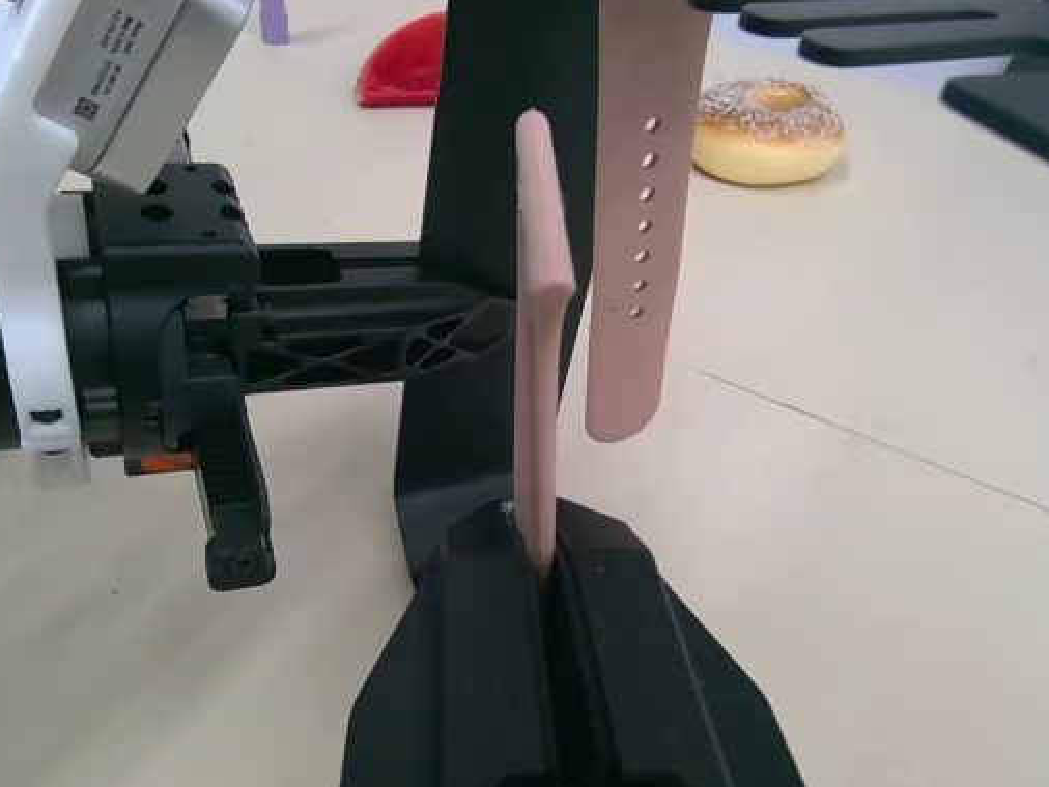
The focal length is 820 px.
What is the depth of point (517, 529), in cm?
8.1
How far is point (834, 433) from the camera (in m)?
0.31
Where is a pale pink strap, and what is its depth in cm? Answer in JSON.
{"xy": [654, 36], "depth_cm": 11.8}
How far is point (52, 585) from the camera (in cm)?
24.1
